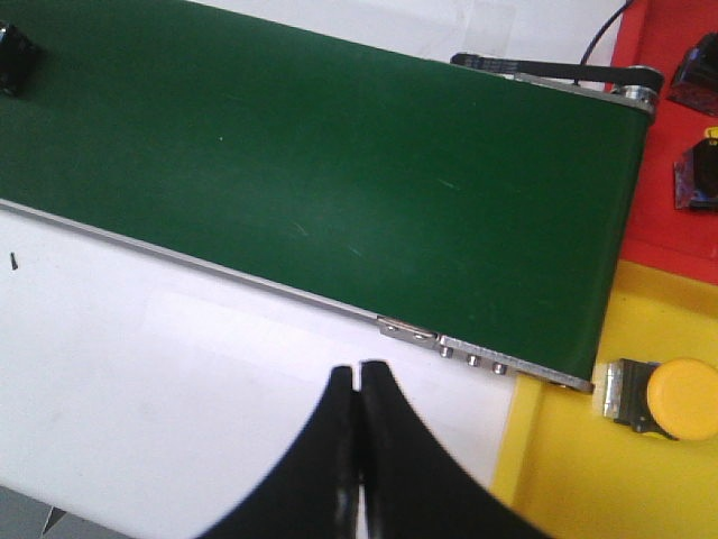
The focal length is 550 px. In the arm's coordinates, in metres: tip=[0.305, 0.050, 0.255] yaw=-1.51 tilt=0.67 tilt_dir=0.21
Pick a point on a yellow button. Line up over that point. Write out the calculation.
Yellow button: at (684, 384)
Going straight down, the gripper lands at: (404, 420)
Error right in the picture ~ 0.131 m
Error up in the picture ~ 0.013 m
Picture right, in the arm's axes = (cos(yaw), sin(yaw)) = (cos(-1.51), sin(-1.51)) = (0.061, -0.998)
Picture up, in the arm's axes = (-sin(yaw), cos(yaw)) = (0.998, 0.061)
Move = error right * picture right + error up * picture up = 0.131 * (0.061, -0.998) + 0.013 * (0.998, 0.061) = (0.021, -0.130) m
New position = tip + move = (0.305, 0.050) + (0.021, -0.130) = (0.326, -0.080) m
Distance to move = sqrt(0.021**2 + (-0.130)**2) = 0.132 m
Lined up before the move (within 0.02 m)? 0.132 >= 0.02, so no
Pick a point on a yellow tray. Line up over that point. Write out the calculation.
Yellow tray: at (577, 472)
Going straight down, the gripper lands at: (404, 420)
Error right in the picture ~ 0.095 m
Error up in the picture ~ -0.030 m
Picture right, in the arm's axes = (cos(yaw), sin(yaw)) = (cos(-1.51), sin(-1.51)) = (0.061, -0.998)
Picture up, in the arm's axes = (-sin(yaw), cos(yaw)) = (0.998, 0.061)
Move = error right * picture right + error up * picture up = 0.095 * (0.061, -0.998) + (-0.030) * (0.998, 0.061) = (-0.024, -0.097) m
New position = tip + move = (0.305, 0.050) + (-0.024, -0.097) = (0.281, -0.047) m
Distance to move = sqrt((-0.024)**2 + (-0.097)**2) = 0.100 m
Lined up before the move (within 0.02 m)? 0.100 >= 0.02, so no
